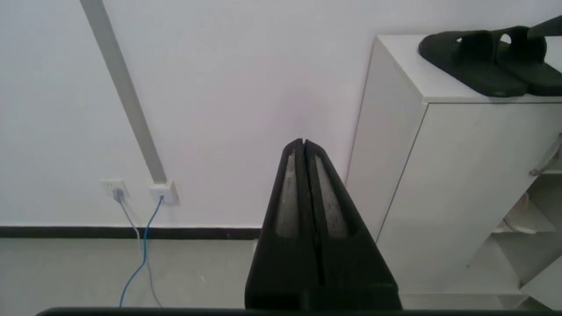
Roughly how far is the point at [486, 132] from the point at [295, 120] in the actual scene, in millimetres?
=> Approx. 370 millimetres.
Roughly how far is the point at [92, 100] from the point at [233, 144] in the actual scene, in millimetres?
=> Approx. 315 millimetres.
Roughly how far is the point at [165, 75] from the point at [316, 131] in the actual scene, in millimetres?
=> Approx. 349 millimetres.
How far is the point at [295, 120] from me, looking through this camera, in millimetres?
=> Approx. 661 millimetres.
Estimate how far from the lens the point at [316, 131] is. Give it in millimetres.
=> Approx. 677 millimetres.
